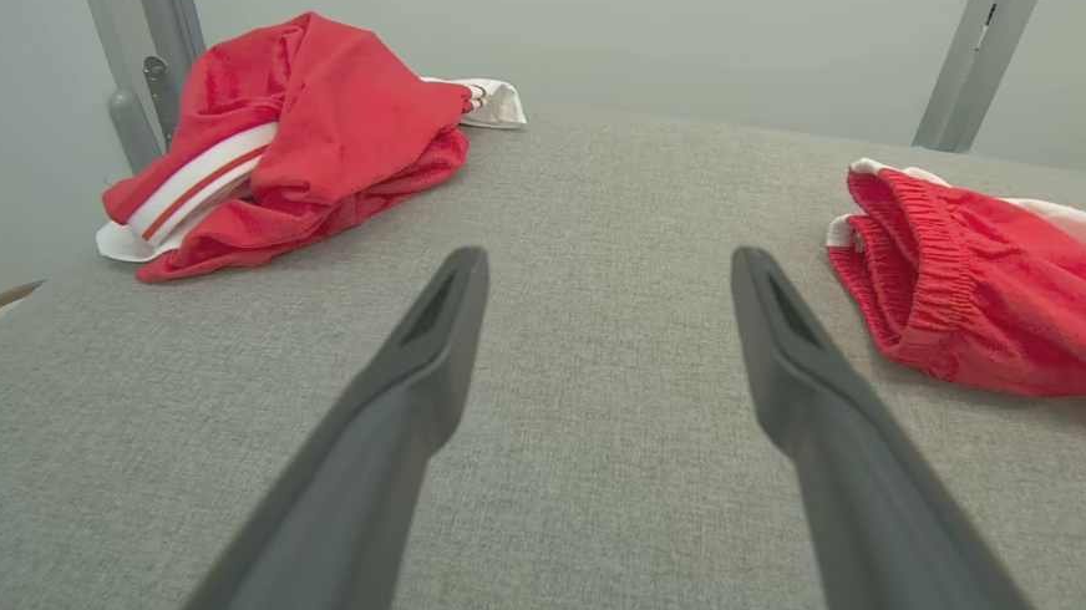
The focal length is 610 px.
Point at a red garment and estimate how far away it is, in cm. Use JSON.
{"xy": [316, 123], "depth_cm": 29.0}
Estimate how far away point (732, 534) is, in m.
0.20
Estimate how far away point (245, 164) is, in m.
0.29
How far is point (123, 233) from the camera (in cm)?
28.7
